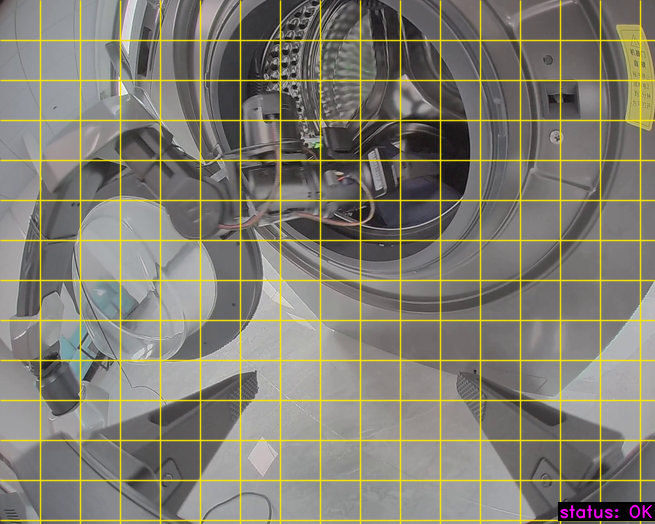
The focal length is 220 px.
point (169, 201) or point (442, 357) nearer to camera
Point (169, 201) sits closer.
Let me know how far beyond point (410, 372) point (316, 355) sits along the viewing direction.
I'd say 172 millimetres.
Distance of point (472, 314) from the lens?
204 millimetres, roughly.
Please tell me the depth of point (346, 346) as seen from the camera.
Its depth is about 571 millimetres.
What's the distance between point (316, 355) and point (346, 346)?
Somewhere around 96 millimetres.
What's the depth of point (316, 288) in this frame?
Close to 431 millimetres.
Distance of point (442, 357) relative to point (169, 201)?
That's roughly 449 millimetres.
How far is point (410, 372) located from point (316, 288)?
Roughly 286 millimetres.
